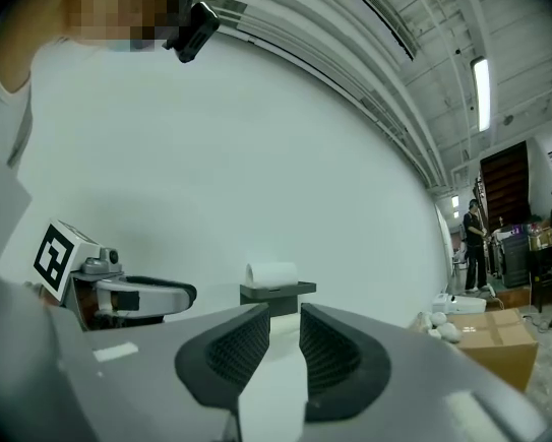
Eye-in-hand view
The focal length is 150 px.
Q: How far away does point <144, 266> sit from the point where this was shot?
[A] 9.9 inches [B] 15.5 inches [C] 24.5 inches
A: A
Q: Guess how far the roll at <272, 274> is from the lens.
[A] 12.3 inches [B] 26.5 inches
A: A
Q: Distance of the holder at <279, 296> relative to point <202, 154>?
[A] 29.8 inches [B] 15.1 inches [C] 115.8 inches [D] 58.7 inches
A: B
Q: Report the depth value at the holder at <279, 296>.
[A] 24.4 inches [B] 5.4 inches [C] 52.0 inches [D] 11.5 inches
A: D
Q: Give me the depth of point <260, 178>.
[A] 16.8 inches [B] 10.2 inches
A: A
Q: Point <227, 190> to the roll at <272, 274>, how far?
[A] 6.0 inches [B] 9.0 inches
A: B
Q: What's the distance to point <202, 154> from the camera position?
[A] 7.2 inches [B] 14.3 inches
A: B
